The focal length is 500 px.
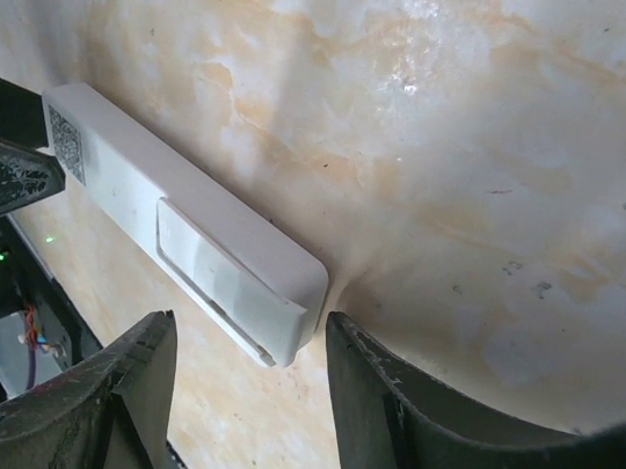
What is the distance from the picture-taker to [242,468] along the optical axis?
9.65 inches

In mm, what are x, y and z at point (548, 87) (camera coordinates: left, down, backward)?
(-41, -26, -94)

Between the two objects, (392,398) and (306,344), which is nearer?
(392,398)

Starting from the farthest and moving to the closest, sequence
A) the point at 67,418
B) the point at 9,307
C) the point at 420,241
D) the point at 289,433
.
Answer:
the point at 9,307 > the point at 289,433 > the point at 420,241 > the point at 67,418

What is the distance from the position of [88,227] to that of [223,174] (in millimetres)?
147

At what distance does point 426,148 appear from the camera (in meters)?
0.114

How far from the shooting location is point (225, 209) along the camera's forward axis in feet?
0.517

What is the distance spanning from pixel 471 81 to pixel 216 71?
81 millimetres

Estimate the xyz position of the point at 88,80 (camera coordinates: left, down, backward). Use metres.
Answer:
(0.098, -0.068, -0.212)

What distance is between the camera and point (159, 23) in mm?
164

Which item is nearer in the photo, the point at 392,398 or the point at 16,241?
the point at 392,398

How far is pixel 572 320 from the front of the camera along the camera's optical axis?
0.105 metres

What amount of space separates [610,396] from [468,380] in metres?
0.031

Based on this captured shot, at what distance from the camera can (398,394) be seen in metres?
0.086

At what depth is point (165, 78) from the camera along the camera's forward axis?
0.173 metres

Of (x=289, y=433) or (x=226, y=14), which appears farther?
(x=289, y=433)

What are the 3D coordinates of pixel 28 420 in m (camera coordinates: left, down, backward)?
(0.040, 0.026, -0.066)

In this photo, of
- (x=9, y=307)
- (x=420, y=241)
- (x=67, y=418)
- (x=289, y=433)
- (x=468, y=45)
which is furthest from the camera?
(x=9, y=307)

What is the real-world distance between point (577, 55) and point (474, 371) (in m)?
0.074

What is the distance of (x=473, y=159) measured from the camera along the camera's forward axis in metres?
0.108

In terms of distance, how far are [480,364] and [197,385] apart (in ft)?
0.534

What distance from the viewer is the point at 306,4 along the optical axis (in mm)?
122

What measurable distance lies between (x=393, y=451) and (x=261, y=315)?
72 mm
